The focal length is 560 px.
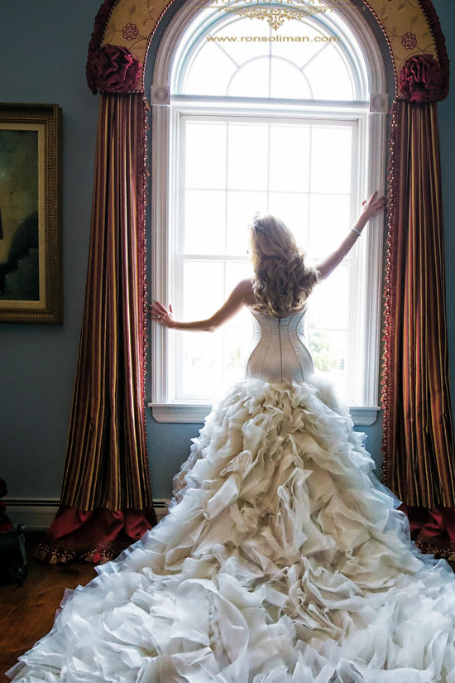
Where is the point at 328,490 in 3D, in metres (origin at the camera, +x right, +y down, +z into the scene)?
(0.39, 0.57, 2.10)

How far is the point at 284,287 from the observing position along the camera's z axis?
2557mm

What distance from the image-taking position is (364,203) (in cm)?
323

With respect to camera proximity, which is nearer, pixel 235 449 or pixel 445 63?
pixel 235 449

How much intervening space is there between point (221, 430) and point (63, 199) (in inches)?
71.5

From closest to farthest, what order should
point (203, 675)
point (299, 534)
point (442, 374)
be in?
1. point (203, 675)
2. point (299, 534)
3. point (442, 374)

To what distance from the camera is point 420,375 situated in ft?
9.90

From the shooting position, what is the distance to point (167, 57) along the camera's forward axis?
3384mm

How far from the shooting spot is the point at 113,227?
10.5 feet

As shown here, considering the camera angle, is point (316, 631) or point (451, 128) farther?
point (451, 128)

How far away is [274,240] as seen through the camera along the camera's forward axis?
2541 mm

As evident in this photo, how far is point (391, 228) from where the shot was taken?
10.4ft

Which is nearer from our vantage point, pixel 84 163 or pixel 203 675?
pixel 203 675

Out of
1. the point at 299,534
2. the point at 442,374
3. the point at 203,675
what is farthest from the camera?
the point at 442,374

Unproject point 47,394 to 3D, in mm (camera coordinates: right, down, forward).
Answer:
(-1045, 322, 3389)

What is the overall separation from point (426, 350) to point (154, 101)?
204cm

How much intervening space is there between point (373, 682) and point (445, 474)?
5.55 ft

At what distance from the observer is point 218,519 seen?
2.06 m

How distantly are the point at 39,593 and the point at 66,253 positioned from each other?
185 cm

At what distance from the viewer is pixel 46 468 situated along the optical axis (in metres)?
3.37

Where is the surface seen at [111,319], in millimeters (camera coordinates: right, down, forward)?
(-624, -104, 3167)

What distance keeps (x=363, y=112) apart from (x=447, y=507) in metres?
2.30

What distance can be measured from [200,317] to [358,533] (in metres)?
1.81
